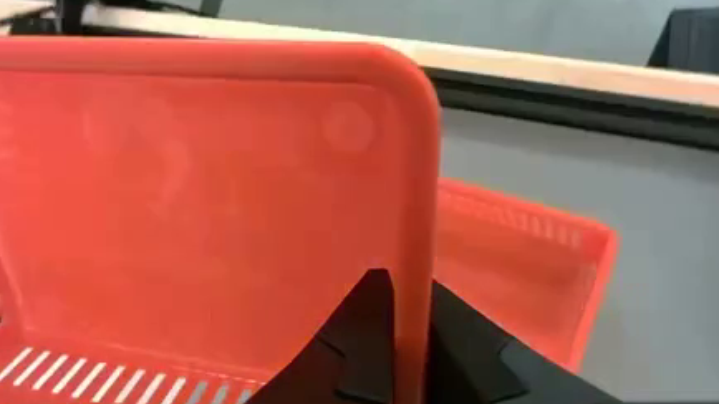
**Estimate depth: pixel column 383, row 366.**
2.7 inches

**At which pixel can you see an orange basket, and how far away, in inches?**
column 143, row 227, 6.4 inches

